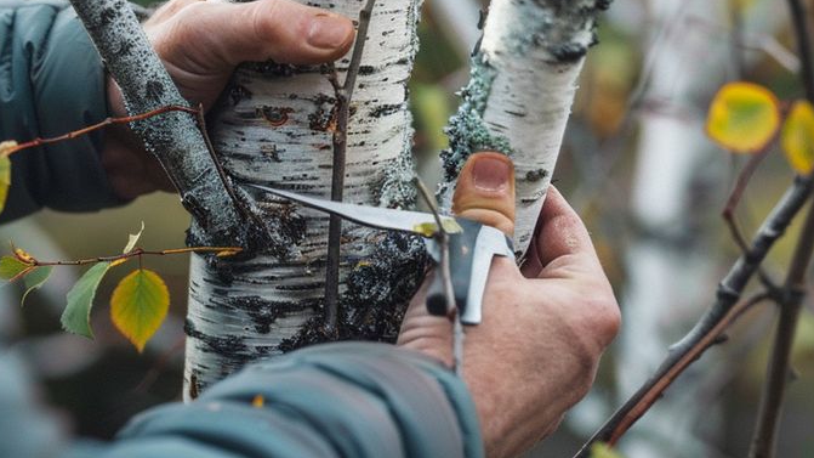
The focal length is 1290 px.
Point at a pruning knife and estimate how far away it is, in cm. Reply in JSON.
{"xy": [437, 236], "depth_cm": 62.4}
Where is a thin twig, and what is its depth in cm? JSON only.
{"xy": [354, 64], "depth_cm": 64.5}
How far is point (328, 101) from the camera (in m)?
0.68
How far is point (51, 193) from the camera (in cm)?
90.3
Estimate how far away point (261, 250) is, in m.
0.68
